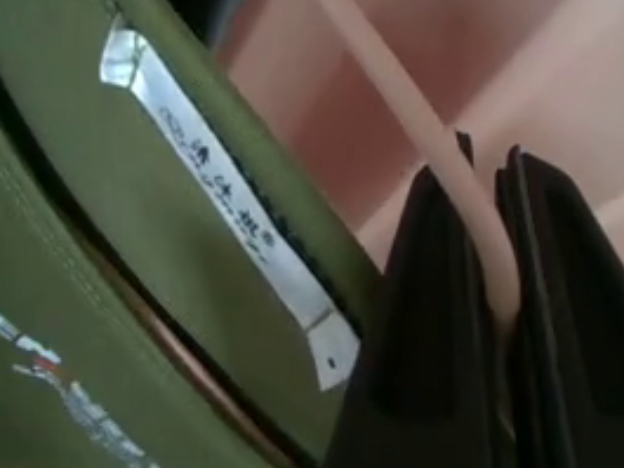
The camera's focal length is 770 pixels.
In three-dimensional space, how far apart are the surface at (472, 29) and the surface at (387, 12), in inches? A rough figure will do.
2 inches
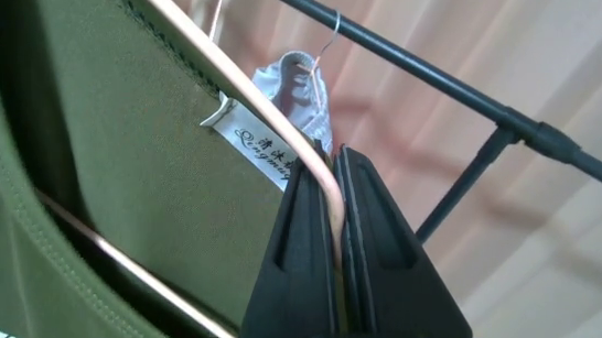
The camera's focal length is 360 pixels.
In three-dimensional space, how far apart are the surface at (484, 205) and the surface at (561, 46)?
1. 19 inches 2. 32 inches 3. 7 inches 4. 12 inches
4
